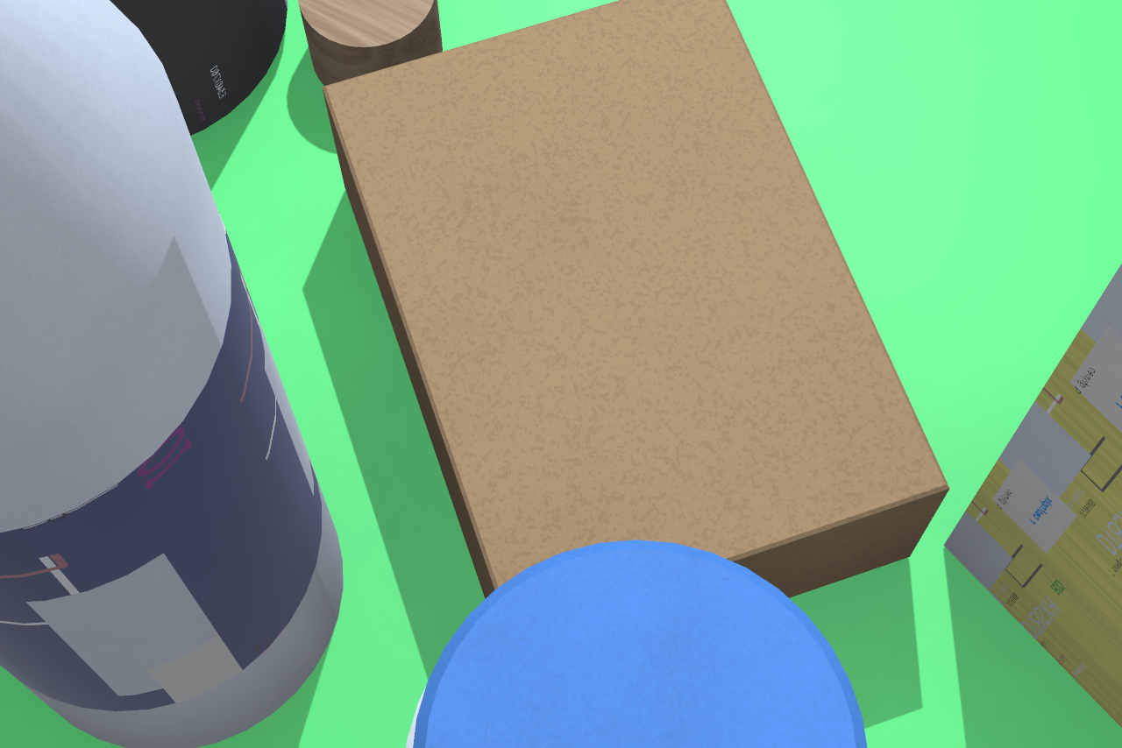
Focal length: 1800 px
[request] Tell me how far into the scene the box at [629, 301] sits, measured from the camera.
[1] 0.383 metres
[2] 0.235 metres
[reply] 1
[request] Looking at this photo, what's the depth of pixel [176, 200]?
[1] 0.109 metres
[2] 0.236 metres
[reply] 2
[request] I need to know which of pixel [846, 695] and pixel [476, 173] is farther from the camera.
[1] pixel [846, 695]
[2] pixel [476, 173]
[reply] 2
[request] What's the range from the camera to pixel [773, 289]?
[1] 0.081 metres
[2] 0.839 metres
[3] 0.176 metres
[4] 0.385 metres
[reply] 4
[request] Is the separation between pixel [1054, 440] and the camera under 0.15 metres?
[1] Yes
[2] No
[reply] 2
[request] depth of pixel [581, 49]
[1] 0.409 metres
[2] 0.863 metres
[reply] 1
